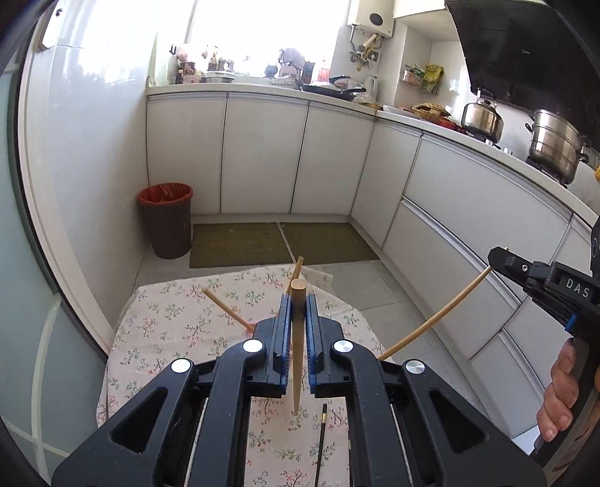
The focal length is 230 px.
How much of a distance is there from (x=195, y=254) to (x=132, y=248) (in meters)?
0.320

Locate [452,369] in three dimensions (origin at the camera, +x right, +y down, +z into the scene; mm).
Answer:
(623, 508, 689)

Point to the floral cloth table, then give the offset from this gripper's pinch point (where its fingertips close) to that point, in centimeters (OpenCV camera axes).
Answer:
[168,322], offset (-29.4, 14.0, 30.8)

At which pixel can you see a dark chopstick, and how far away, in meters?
(321, 442), 0.288 meters

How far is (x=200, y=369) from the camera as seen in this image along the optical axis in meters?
0.070

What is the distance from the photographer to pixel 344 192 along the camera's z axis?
4.495 ft

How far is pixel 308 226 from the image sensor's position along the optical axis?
4.690ft

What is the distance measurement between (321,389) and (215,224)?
1306mm

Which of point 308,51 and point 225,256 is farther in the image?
point 308,51

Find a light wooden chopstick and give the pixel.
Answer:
(298, 360)

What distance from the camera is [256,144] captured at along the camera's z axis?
1053 millimetres

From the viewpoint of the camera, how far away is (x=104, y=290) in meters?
0.532

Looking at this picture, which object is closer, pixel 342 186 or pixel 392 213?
pixel 392 213

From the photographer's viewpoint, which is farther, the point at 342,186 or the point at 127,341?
the point at 342,186

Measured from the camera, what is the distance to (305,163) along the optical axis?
46.78 inches

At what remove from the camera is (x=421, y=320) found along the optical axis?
914 mm

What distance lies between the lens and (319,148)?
1.159m

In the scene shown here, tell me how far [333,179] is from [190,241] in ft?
2.796

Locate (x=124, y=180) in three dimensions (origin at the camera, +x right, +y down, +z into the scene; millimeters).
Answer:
(-686, -252, 687)

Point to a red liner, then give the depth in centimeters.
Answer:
(167, 194), 97.8 centimeters

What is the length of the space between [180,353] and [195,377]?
42.2 cm
